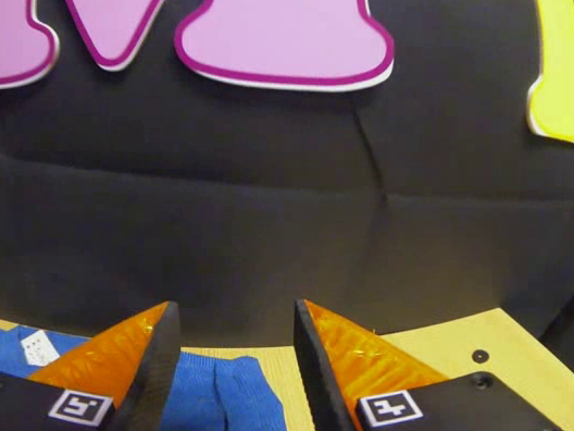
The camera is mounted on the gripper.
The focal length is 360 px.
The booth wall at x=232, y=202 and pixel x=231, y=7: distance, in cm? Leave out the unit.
15.5
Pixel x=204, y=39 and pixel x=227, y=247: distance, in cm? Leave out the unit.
17.6
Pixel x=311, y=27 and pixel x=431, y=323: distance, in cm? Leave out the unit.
39.1
